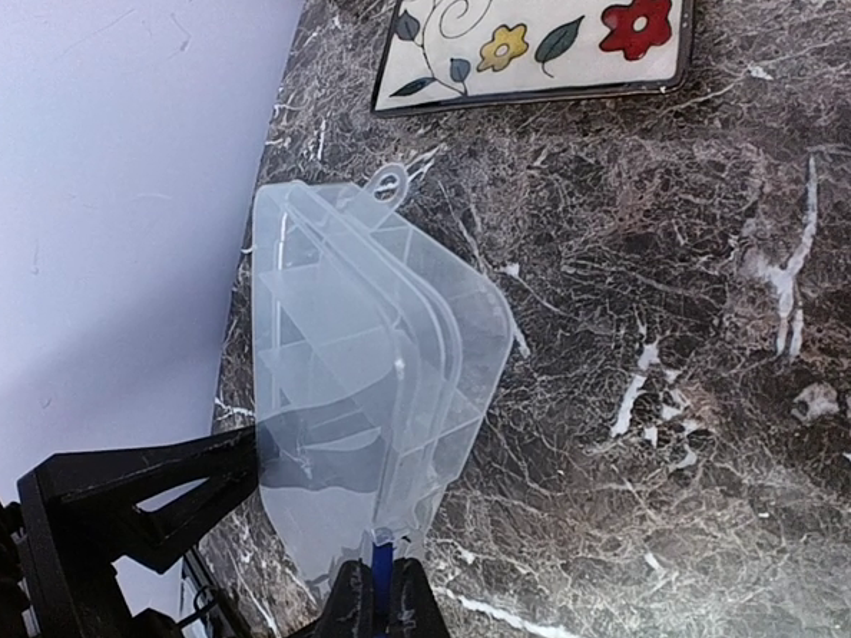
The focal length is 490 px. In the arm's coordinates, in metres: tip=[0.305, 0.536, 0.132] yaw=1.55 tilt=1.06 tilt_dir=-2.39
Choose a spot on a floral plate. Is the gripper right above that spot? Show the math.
Floral plate: pixel (464, 43)
Where the gripper would land: (619, 509)
Error right in the image ≈ -0.049 m
Error up in the image ≈ 0.248 m
Image right, in the arm's axes = (cos(yaw), sin(yaw)) = (cos(1.55), sin(1.55)) = (0.021, 1.000)
Image up, in the arm's axes = (-sin(yaw), cos(yaw)) = (-1.000, 0.021)
Move = error right × image right + error up × image up = -0.049 × (0.021, 1.000) + 0.248 × (-1.000, 0.021) = (-0.249, -0.044) m
Target = tip + move = (0.305, 0.536) + (-0.249, -0.044) = (0.056, 0.492) m
Length of the move = √((-0.249)² + (-0.044)²) = 0.253 m
Lined up (within 0.02 m)? 0.253 ≥ 0.02, so no
